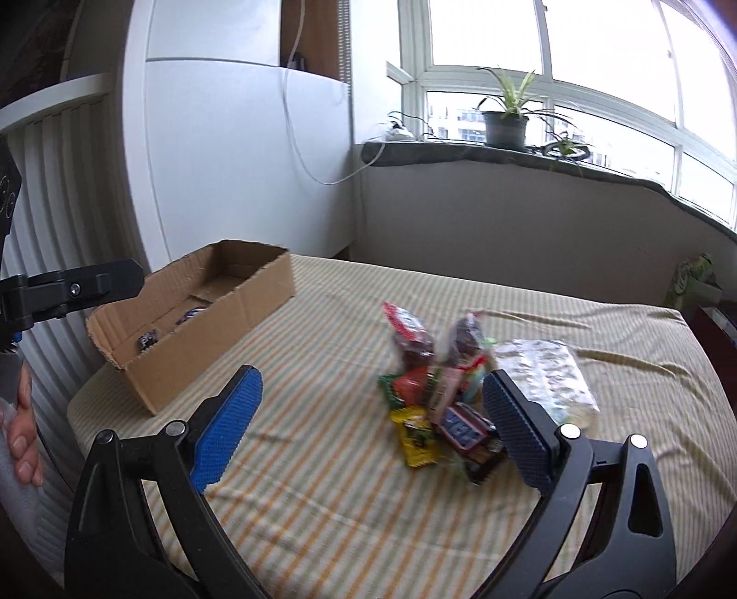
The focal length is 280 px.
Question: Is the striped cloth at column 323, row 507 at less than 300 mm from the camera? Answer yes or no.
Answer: Yes.

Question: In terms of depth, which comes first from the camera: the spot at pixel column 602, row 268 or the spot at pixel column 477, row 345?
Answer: I'd say the spot at pixel column 477, row 345.

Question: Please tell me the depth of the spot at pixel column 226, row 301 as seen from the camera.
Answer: 258 mm.

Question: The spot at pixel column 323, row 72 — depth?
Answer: The spot at pixel column 323, row 72 sits about 652 mm away.

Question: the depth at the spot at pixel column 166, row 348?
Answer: 196 mm from the camera.

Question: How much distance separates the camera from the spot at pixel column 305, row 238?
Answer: 686 mm or so.

